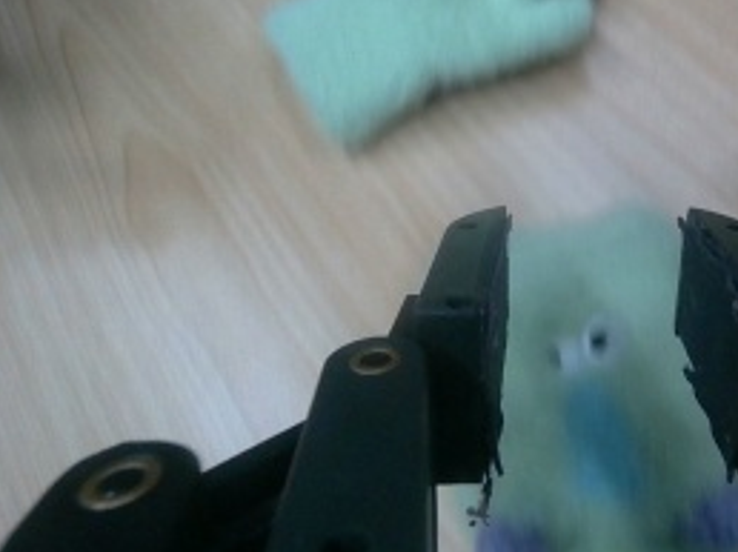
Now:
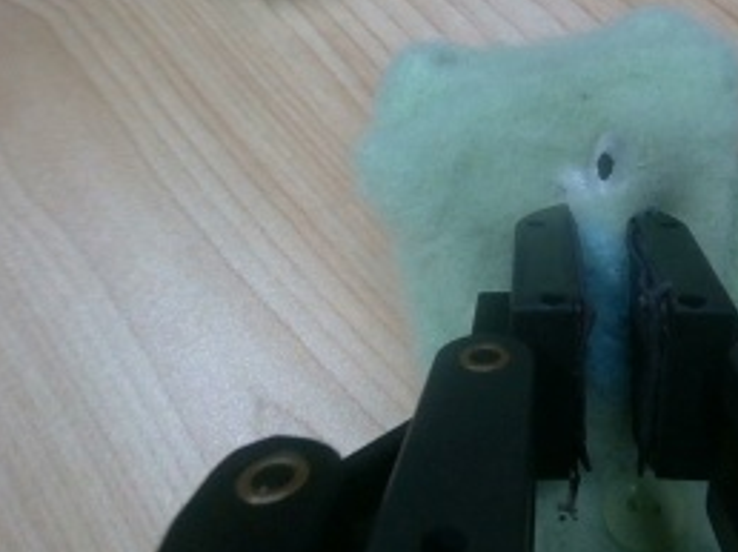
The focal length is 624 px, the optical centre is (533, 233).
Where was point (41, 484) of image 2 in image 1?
hidden
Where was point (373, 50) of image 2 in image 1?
[431, 204]
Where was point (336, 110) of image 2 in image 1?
[400, 252]
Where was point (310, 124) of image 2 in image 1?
[380, 262]
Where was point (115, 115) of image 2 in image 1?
[237, 246]
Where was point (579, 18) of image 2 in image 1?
[591, 186]
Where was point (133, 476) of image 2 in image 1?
hidden
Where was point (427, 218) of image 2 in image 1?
hidden
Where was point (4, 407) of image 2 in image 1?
hidden
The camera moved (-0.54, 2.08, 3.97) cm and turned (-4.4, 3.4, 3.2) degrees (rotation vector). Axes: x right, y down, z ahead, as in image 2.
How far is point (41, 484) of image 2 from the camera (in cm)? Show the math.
Same point in image 1: hidden, so can't triangulate
Estimated depth ≈ 10.6 cm
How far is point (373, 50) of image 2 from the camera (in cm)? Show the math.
Same point in image 1: (431, 204)
Lens distortion: small
Without the rotation = (431, 204) rotated by (4.4, -3.4, -3.2) degrees = (389, 162)
Shift in y = 162 - 50 = 112 px
Pixels from centre = 162 - 233 = -71 px
Depth = (focal length · move down - pixels from centre · move ahead) / shift = (624 · 2.08 - (-71) · 3.97) / 112 = (1297.92 - (-281.87)) / 112 = 1579.79 / 112 = 14.1 cm
